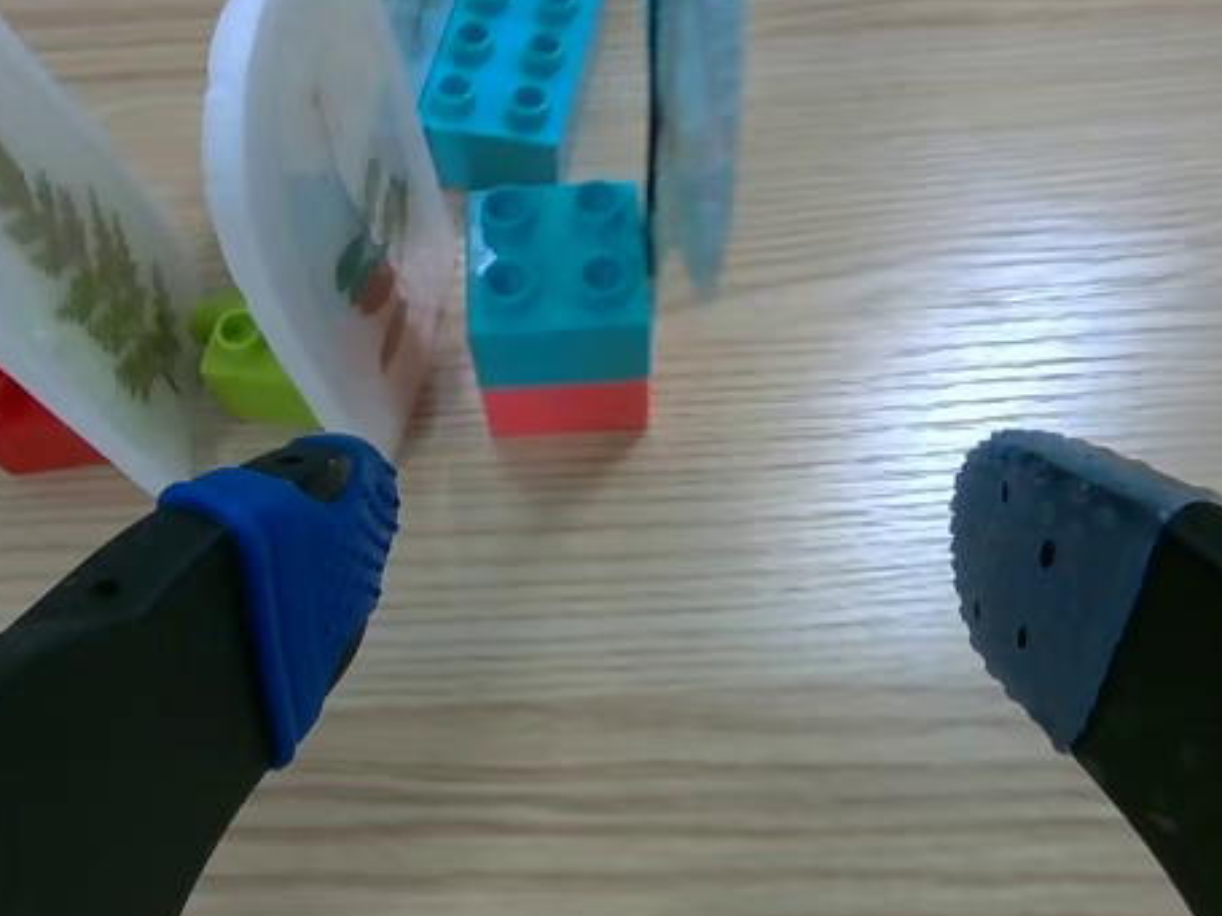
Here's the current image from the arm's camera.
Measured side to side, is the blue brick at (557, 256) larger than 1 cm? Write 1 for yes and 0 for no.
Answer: 1
